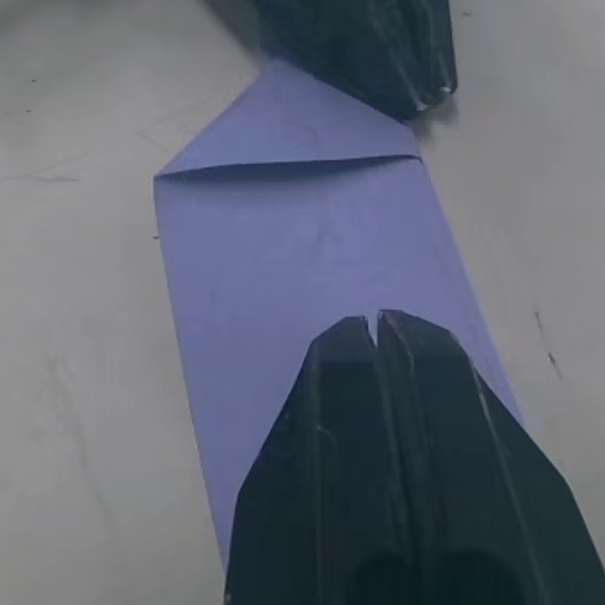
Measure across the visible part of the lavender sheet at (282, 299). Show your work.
Real size ≈ 4.8 cm
Edges: (178, 340), (450, 235)
Size in pixels = √((450 − 178)² + (340 − 235)²) = 292 px
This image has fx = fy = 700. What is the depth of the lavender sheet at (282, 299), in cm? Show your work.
Depth = focal length × real size ÷ size in pixels = 700 × 4.8 ÷ 292 = 11.5 cm
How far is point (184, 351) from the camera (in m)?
0.105
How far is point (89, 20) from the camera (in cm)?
13.8
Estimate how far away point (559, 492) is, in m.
0.067
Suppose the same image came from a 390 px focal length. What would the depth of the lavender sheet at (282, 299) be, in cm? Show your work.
Depth = focal length × real size ÷ size in pixels = 390 × 4.8 ÷ 292 = 6.4 cm
